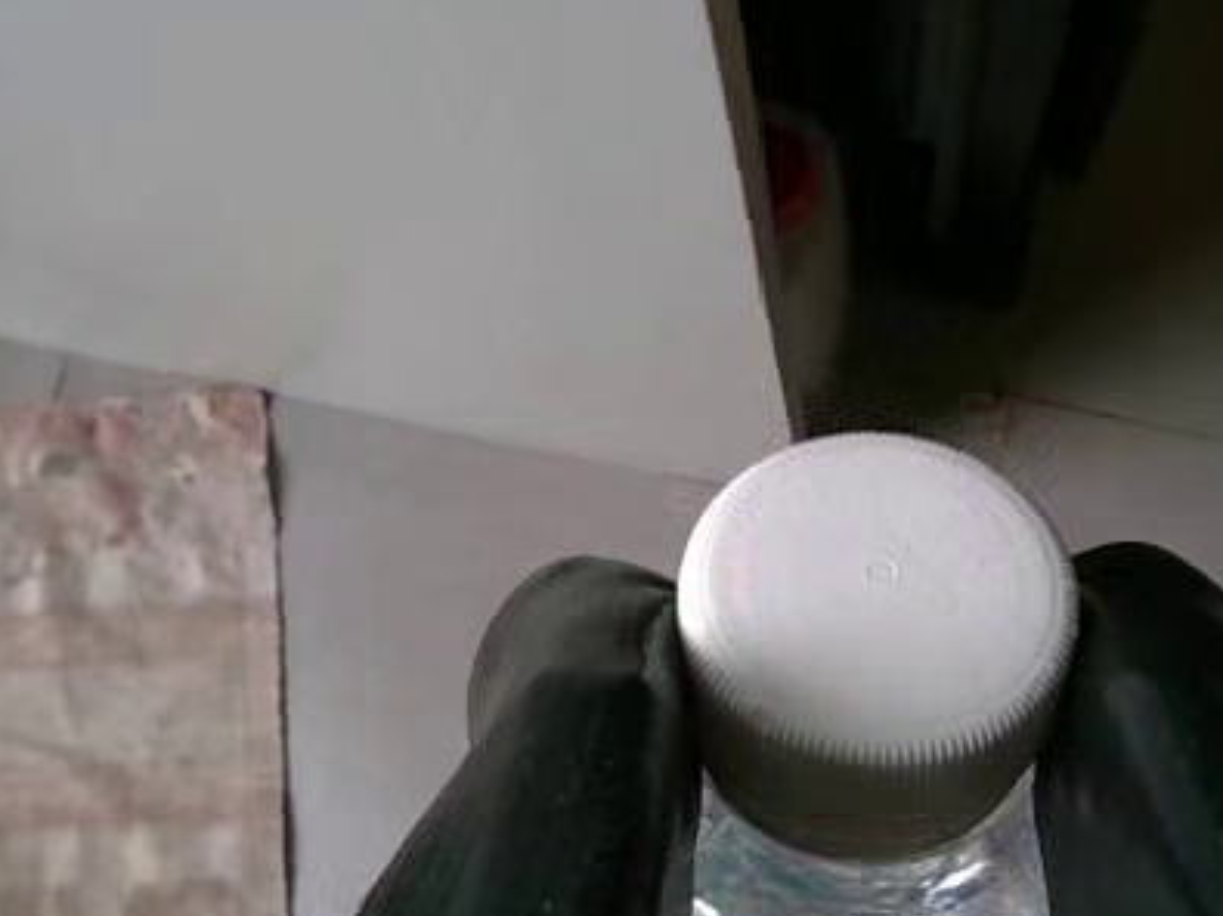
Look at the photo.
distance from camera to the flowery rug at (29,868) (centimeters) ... 75.7
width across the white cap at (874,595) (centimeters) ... 2.6
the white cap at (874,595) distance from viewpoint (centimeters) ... 8.5
